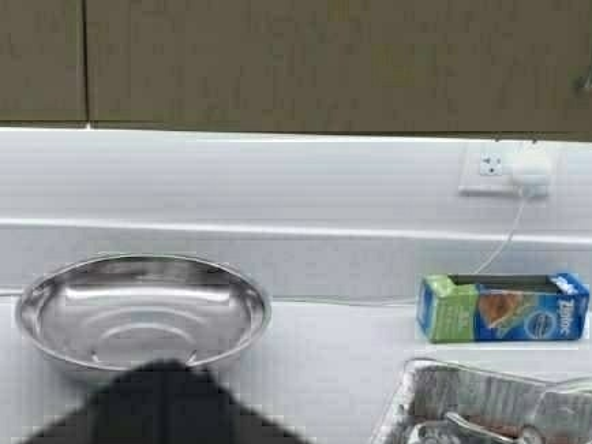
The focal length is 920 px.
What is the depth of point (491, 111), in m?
0.704
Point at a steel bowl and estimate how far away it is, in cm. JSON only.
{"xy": [143, 312], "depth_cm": 104.1}
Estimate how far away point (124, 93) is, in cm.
70.6
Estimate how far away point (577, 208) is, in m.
1.038
